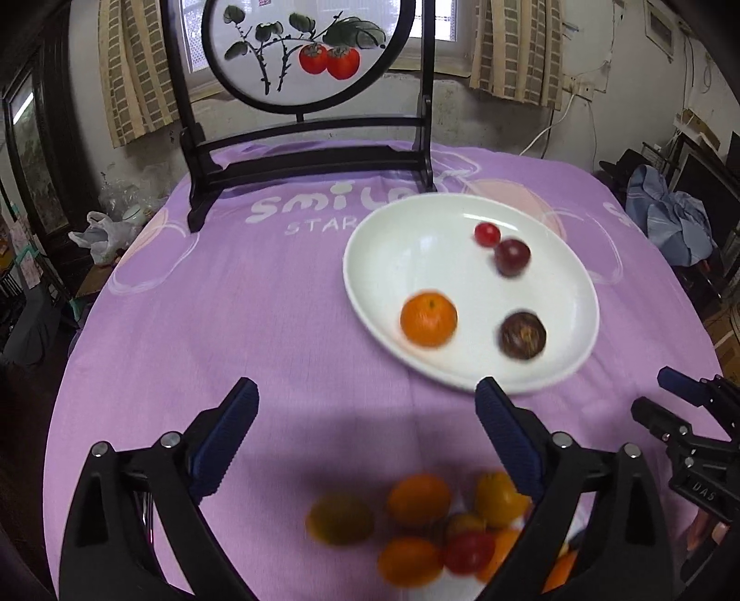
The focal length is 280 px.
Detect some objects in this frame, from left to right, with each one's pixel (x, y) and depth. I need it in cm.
- orange fruit: [339, 519]; 12.5 cm
- white plate: [410, 245]; 29.8 cm
- orange fruit: [419, 500]; 13.3 cm
- orange fruit: [428, 319]; 20.2 cm
- orange fruit: [458, 524]; 12.7 cm
- red cherry tomato: [486, 234]; 29.2 cm
- orange fruit: [497, 500]; 12.5 cm
- red fruit: [512, 255]; 25.9 cm

